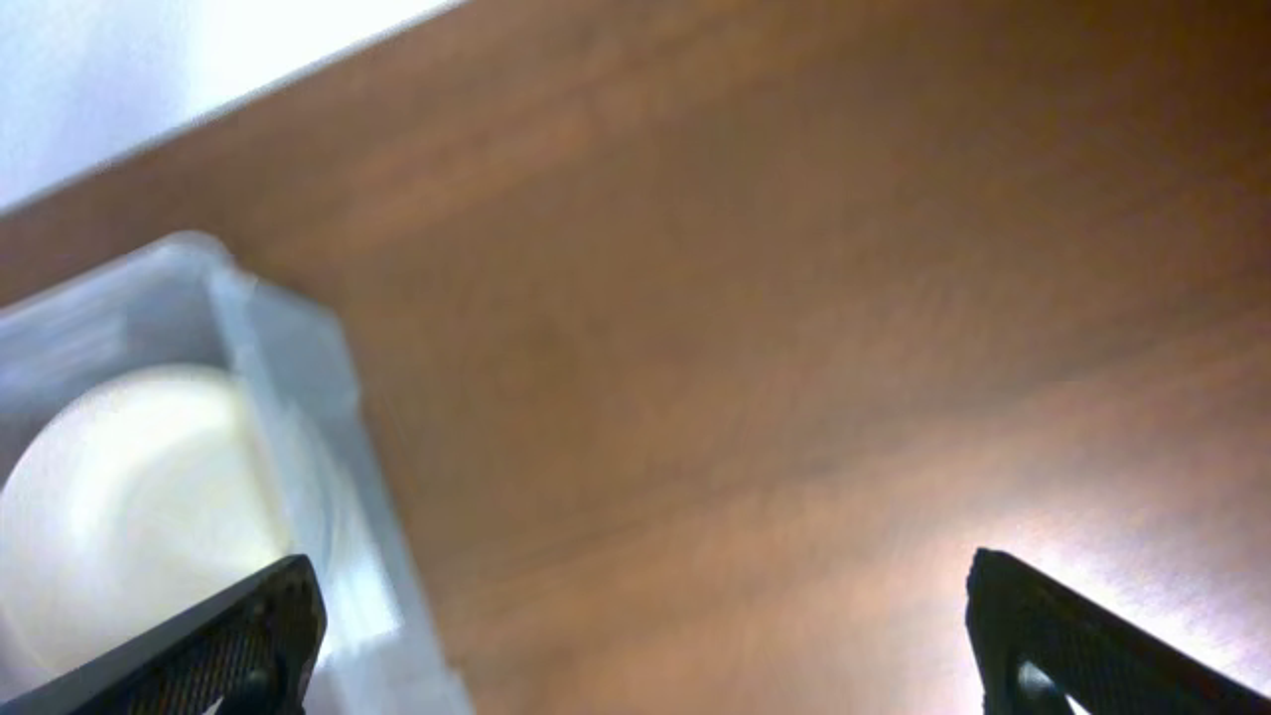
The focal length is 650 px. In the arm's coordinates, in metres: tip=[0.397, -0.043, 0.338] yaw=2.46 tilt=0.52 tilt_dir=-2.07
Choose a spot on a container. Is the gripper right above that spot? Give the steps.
Container: pixel (165, 308)
Where the gripper would land: (685, 448)
Gap right in the picture ≈ -0.321 m
Gap up in the picture ≈ 0.088 m
Picture right, in the arm's axes = (cos(yaw), sin(yaw)) = (cos(2.46), sin(2.46)) = (-0.777, 0.630)
Picture up, in the arm's axes = (-sin(yaw), cos(yaw)) = (-0.630, -0.777)
Move = gap right × picture right + gap up × picture up = -0.321 × (-0.777, 0.630) + 0.088 × (-0.630, -0.777) = (0.194, -0.271) m
Target = tip + move = (0.397, -0.043) + (0.194, -0.271) = (0.591, -0.314) m
Length of the move = √(0.194² + (-0.271)²) = 0.333 m
Lined up (within 0.02 m)? 0.333 ≥ 0.02, so no
